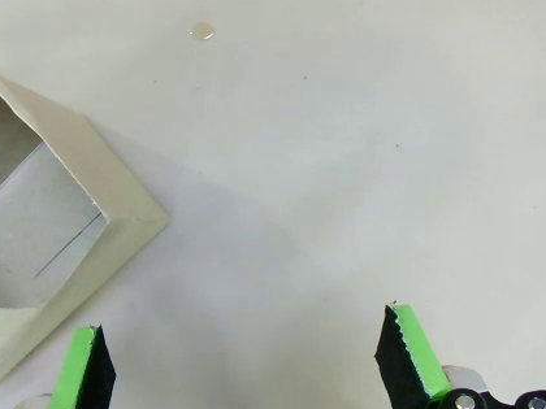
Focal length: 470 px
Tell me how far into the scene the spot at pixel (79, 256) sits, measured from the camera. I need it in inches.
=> 9.4
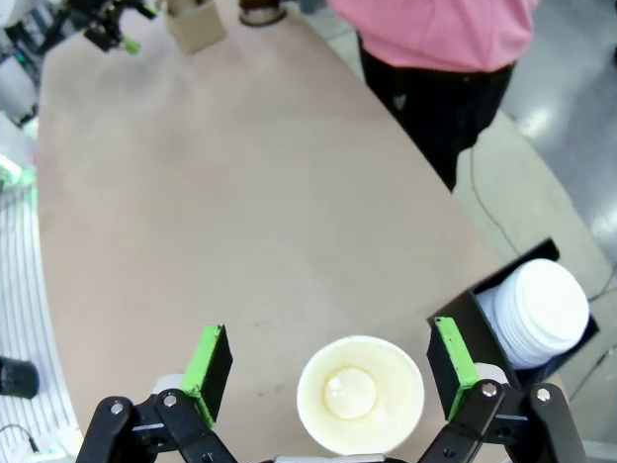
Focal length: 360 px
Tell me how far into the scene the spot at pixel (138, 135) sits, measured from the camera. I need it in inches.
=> 21.7
